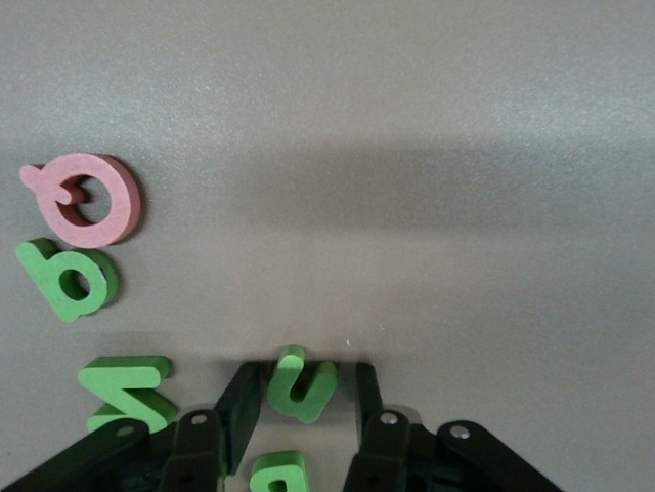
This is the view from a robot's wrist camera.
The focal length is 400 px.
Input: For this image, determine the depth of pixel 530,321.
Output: approx. 152 mm
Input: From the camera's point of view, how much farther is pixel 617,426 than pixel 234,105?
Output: approx. 28 mm
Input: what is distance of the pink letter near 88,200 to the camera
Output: approx. 142 mm
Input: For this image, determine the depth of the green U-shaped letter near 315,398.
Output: approx. 151 mm
